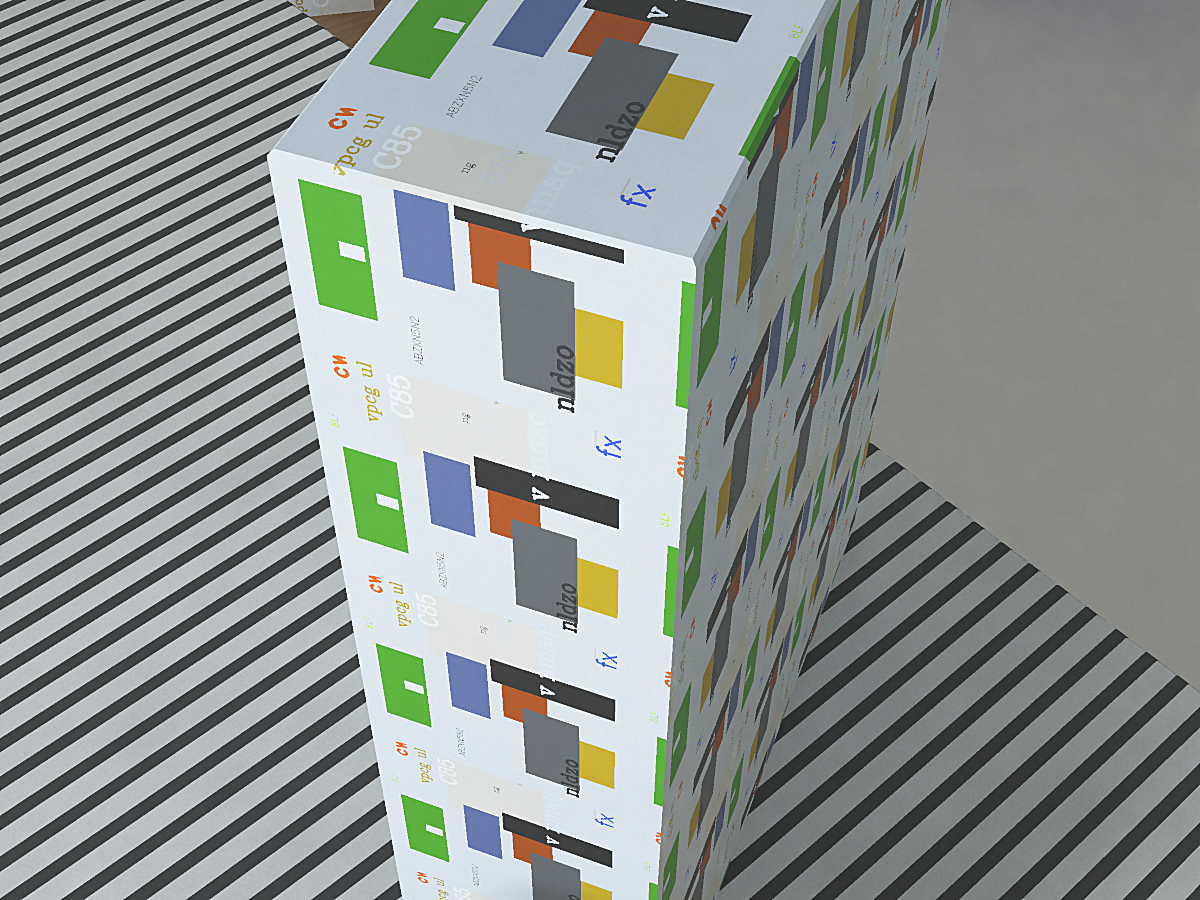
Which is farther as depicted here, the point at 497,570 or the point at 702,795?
the point at 702,795

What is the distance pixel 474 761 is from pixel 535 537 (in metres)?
0.078

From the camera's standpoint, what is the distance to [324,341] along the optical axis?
25.1cm

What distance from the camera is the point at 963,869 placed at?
1.515 feet

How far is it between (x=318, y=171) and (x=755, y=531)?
0.441 feet

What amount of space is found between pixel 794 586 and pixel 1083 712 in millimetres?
124

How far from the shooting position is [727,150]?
0.743ft

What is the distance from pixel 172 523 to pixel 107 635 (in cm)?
4.4

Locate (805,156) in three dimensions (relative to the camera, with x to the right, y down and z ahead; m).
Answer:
(0.032, -0.045, 0.265)

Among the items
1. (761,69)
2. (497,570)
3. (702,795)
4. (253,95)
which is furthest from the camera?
(253,95)

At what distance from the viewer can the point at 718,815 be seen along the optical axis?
1.327 feet

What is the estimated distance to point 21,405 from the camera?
57.2cm

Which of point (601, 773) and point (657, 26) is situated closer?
point (657, 26)

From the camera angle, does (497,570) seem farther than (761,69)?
Yes

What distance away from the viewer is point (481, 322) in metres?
0.235

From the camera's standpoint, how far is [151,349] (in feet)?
1.932

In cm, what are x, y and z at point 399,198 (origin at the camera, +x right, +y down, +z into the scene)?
(-2.6, -3.3, 22.3)

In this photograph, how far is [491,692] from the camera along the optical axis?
0.307 m

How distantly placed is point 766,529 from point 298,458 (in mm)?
251

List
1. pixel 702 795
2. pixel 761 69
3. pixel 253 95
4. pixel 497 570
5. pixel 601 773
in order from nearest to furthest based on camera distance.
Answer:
pixel 761 69 → pixel 497 570 → pixel 601 773 → pixel 702 795 → pixel 253 95

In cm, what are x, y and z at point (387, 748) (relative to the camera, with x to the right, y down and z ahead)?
(-4.2, 5.9, 33.8)

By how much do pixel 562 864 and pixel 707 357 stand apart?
14.9 centimetres

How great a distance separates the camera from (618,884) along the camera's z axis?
1.126 feet
